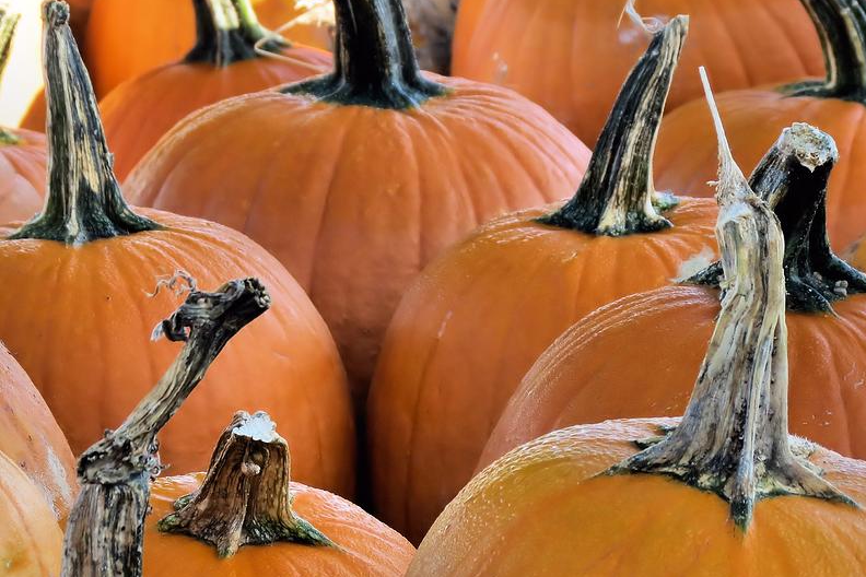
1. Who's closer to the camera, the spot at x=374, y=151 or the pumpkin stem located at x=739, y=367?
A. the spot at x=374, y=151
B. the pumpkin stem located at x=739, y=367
B
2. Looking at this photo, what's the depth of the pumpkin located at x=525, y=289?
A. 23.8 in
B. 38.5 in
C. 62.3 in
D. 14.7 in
C
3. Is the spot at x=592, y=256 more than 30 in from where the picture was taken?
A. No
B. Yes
B
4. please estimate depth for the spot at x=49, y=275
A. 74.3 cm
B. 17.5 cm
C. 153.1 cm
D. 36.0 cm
C
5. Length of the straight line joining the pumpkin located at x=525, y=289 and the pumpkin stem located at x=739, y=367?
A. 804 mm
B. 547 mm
B
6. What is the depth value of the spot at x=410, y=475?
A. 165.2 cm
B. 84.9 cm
A
